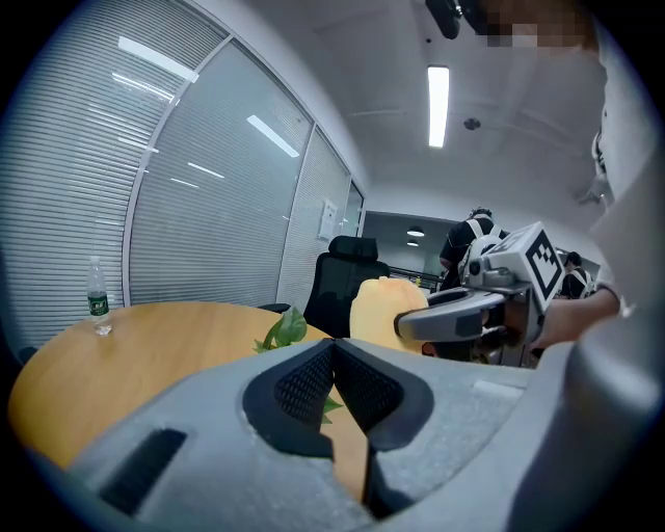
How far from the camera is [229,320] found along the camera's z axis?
1.842 feet

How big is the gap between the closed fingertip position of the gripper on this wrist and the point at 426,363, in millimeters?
58

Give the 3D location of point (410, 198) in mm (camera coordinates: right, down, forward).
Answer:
(1581, -1323, 2905)

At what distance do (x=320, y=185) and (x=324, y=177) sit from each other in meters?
0.145

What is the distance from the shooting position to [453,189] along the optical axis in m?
2.515

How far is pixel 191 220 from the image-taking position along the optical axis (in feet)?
2.196

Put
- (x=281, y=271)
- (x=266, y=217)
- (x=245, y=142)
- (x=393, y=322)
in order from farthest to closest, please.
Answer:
(x=281, y=271), (x=266, y=217), (x=245, y=142), (x=393, y=322)

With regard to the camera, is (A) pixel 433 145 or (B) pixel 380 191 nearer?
(A) pixel 433 145

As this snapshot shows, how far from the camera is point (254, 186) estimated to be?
0.984 meters

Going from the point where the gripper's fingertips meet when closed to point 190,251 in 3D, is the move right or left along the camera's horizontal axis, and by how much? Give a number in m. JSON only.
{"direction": "left", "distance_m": 0.808}

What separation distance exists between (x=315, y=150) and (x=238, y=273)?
58.10 inches

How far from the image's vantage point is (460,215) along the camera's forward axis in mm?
2471

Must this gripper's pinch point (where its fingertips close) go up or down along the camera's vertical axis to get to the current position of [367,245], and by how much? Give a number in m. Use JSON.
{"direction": "up", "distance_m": 0.167}

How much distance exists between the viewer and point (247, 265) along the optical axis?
1.072m

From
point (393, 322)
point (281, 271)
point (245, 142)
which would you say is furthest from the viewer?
point (281, 271)

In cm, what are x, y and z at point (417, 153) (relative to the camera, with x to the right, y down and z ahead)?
(169.3, -224.4, 258.8)

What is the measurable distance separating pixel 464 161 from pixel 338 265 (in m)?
3.435

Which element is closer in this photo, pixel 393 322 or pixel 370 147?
pixel 393 322

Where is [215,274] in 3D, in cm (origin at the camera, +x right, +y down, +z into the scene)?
(-75.0, 7.4, 85.5)

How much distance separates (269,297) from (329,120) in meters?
2.221

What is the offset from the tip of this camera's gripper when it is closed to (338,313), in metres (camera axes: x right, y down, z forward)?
(0.019, 0.268, 0.866)

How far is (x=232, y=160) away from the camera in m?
0.786

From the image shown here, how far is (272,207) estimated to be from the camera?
1181 millimetres

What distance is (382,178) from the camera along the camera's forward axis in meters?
3.135

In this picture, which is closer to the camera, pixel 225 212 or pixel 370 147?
pixel 225 212

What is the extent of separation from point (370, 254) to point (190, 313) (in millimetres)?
996

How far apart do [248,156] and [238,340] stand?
1.116 metres
